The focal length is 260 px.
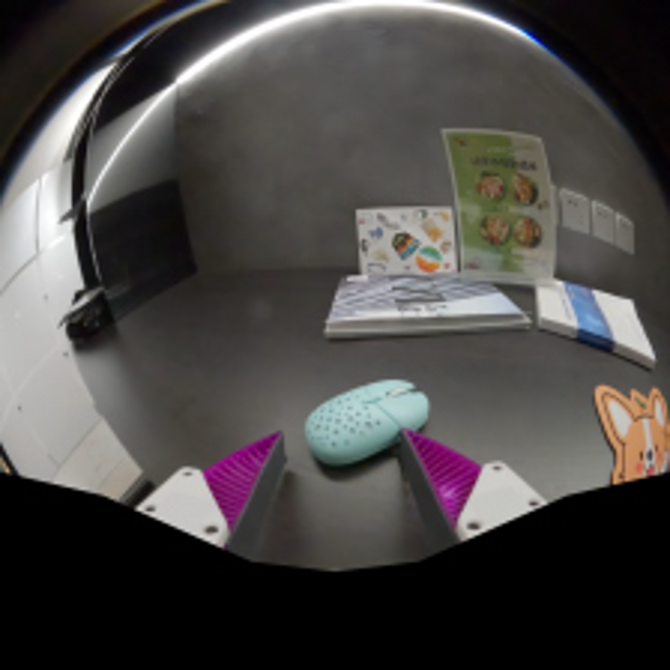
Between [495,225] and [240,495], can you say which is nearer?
[240,495]

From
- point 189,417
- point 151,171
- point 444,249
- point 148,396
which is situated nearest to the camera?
point 189,417

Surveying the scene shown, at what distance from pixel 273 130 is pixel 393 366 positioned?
2.214 feet

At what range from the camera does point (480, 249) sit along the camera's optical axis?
434 millimetres

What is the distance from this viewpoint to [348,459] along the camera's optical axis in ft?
0.56

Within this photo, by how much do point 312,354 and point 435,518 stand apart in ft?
0.88

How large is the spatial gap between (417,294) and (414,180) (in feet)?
0.90

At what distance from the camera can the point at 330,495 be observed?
167mm

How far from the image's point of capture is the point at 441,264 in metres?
0.51

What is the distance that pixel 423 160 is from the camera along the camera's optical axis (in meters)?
0.45

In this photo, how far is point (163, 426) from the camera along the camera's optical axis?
23.8 centimetres

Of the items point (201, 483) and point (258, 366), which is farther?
point (258, 366)

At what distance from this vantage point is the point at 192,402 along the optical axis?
0.27 metres

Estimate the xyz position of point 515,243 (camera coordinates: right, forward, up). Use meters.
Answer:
(0.345, 0.389, 0.173)

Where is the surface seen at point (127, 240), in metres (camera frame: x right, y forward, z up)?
(-0.704, 0.621, 0.316)

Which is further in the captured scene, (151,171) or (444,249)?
(151,171)

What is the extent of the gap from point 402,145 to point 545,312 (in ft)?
1.46

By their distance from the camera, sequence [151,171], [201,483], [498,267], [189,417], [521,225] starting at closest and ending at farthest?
[201,483], [189,417], [521,225], [498,267], [151,171]

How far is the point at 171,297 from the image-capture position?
705 millimetres

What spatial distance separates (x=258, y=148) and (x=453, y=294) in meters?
0.64

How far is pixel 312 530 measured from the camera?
141 millimetres

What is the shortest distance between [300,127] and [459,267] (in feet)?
1.71

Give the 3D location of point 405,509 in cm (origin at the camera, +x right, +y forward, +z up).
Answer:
(4.8, 14.6, -12.2)
